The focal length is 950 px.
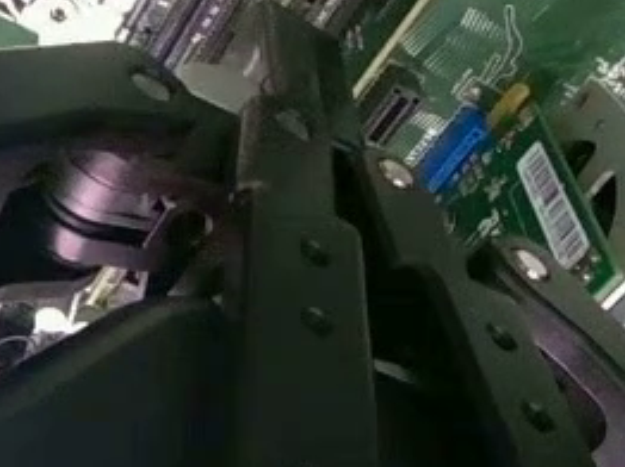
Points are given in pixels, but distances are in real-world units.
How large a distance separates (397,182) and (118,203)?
0.040 m

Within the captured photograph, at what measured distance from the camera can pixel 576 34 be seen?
204mm

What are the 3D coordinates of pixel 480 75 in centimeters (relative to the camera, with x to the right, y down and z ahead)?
(3.7, -3.5, 21.0)

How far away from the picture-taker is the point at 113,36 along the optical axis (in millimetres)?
199

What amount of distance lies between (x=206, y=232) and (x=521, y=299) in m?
0.040

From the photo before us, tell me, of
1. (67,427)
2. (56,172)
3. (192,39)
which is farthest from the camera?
(192,39)

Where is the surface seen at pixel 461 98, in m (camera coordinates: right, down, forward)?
(0.033, -0.030, 0.214)

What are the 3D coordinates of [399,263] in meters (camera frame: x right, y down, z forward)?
(0.010, 0.003, 0.112)

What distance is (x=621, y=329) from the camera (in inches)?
4.94

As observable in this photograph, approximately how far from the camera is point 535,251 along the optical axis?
0.133 metres

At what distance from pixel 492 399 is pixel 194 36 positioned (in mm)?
131

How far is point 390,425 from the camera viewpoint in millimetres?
93

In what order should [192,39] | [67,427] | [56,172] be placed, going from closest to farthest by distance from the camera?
[67,427]
[56,172]
[192,39]

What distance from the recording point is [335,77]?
0.496ft

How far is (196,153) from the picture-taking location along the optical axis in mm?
123

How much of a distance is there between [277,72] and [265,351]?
0.071 metres

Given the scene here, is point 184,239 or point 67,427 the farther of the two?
point 184,239

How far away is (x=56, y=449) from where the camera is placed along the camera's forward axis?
0.069 metres

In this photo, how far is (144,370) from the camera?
0.264ft

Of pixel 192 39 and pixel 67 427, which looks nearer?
pixel 67 427

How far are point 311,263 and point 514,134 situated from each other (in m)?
0.111

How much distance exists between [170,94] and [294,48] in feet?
0.119

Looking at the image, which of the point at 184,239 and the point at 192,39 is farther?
the point at 192,39
